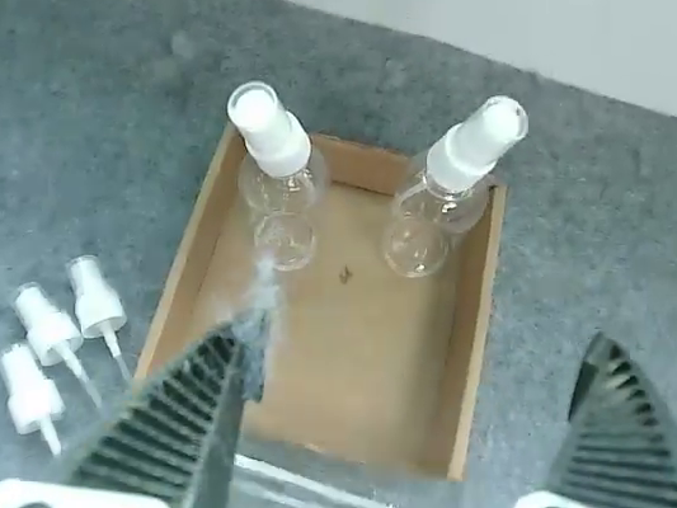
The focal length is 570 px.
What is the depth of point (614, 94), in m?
0.373
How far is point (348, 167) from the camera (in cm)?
32.4
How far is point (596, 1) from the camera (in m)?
0.317
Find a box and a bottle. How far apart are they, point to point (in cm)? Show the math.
Box: at (374, 372), depth ≈ 30.3 cm
Bottle: at (441, 198), depth ≈ 25.2 cm
Gap in the image plane ≈ 9.4 cm
Depth gap = 30.3 − 25.2 = 5.1 cm
Distance = √(gap in the image plane² + depth gap²) = √(9.4² + 5.1²) = 10.7 cm
